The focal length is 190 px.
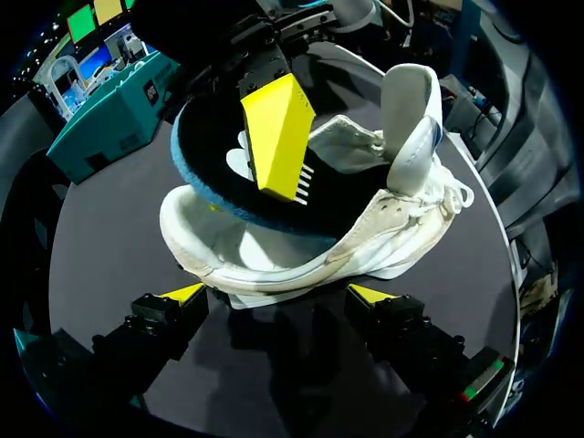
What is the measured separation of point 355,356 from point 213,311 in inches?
5.73

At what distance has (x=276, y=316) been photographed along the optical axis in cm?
16.3

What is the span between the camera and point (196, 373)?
0.439 feet

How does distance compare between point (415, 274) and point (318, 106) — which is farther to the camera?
point (318, 106)

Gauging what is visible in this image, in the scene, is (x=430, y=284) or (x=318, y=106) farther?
(x=318, y=106)

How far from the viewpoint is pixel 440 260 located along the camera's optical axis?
175 millimetres

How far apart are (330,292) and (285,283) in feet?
0.306

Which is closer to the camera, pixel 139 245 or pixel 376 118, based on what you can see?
pixel 139 245

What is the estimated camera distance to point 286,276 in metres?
0.097

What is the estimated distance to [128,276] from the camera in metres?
0.180

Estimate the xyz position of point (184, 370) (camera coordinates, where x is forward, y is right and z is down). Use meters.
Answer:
(0.135, -0.106, 0.159)

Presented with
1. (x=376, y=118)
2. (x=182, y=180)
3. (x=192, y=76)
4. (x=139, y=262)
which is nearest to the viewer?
(x=192, y=76)

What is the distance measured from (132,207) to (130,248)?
6.8cm

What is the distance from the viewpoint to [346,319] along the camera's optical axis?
0.158 metres

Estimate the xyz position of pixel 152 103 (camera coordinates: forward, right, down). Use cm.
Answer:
(28.3, -28.2, -24.4)

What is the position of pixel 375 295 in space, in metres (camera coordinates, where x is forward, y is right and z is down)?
(0.088, 0.047, 0.040)

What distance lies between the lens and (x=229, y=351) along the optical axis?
0.484 feet

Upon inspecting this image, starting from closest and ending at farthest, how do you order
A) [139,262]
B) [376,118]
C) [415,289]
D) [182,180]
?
[415,289], [139,262], [182,180], [376,118]

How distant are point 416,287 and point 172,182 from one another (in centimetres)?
33.7

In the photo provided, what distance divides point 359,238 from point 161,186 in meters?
0.267

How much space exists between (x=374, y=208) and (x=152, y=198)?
275 millimetres

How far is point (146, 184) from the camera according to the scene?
0.796ft

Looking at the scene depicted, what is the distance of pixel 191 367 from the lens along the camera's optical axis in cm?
13.7
